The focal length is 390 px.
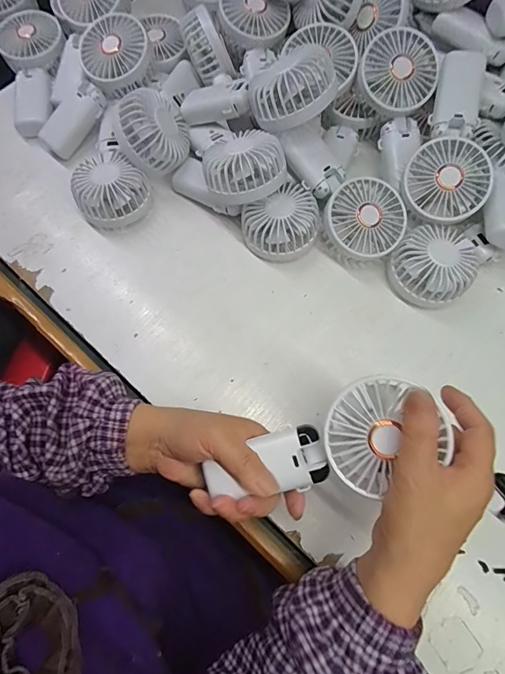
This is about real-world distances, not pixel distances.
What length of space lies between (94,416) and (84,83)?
43.3cm

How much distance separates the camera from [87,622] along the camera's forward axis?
0.900 ft

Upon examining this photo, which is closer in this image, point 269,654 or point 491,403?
point 269,654

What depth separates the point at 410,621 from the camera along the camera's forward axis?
247 millimetres

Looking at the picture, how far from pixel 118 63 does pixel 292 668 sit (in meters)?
0.632

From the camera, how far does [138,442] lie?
0.323 metres

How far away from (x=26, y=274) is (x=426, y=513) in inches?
18.32

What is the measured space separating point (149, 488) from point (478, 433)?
1.103 feet

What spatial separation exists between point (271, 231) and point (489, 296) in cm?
25.6

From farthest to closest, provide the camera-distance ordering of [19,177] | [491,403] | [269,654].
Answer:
1. [19,177]
2. [491,403]
3. [269,654]

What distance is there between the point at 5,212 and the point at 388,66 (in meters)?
0.487

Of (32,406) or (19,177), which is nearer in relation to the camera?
(32,406)

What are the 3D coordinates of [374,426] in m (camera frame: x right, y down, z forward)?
(0.086, 0.063, 0.275)

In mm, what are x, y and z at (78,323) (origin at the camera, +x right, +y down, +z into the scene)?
(-192, -15, 433)

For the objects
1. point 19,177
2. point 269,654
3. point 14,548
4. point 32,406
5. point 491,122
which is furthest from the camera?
point 19,177

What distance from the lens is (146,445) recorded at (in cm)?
32.2

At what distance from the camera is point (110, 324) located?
16.94 inches

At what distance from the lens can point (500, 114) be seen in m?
0.438

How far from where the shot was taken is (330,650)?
0.801ft

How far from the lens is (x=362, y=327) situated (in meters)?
0.428

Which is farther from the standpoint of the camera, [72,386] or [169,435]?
[72,386]

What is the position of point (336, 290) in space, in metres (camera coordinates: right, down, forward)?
(0.095, -0.052, 0.444)

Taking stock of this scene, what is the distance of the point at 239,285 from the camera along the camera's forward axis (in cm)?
44.7
